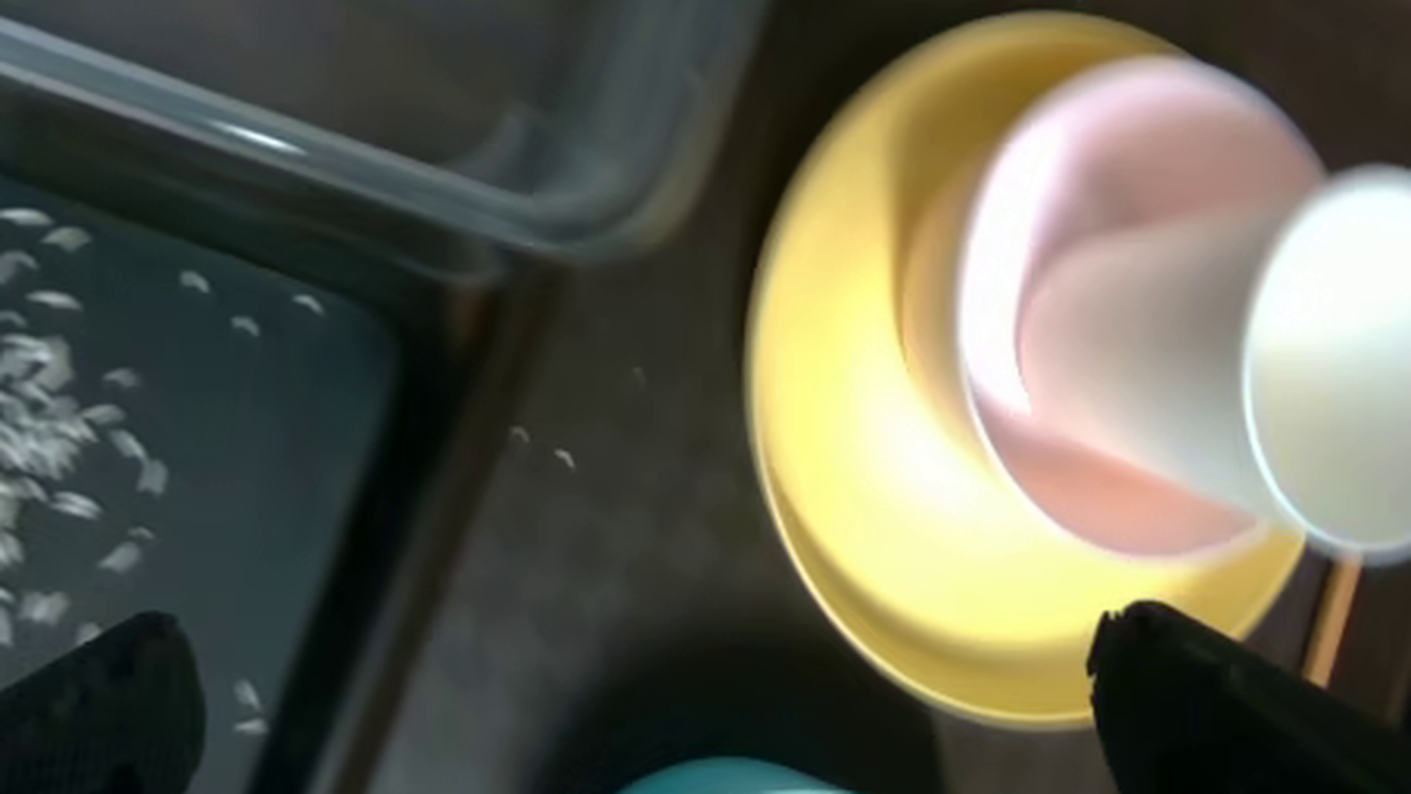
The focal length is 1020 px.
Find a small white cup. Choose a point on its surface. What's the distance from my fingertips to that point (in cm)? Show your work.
Where the fingertips would meet: pixel (629, 665), depth ≈ 9.5 cm
Small white cup: pixel (1266, 347), depth ≈ 21.3 cm
Ahead = object depth - fingertip depth = 21.3 - 9.5 = 11.8 cm
Right of the fingertips ≈ 13.4 cm
Down from the fingertips ≈ -2.5 cm
Total distance = √(ahead² + right² + down²) = √(11.8² + 13.4² + (-2.5)²) = 18.0 cm
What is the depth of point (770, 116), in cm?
26.6
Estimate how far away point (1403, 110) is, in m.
0.326
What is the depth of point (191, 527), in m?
0.227
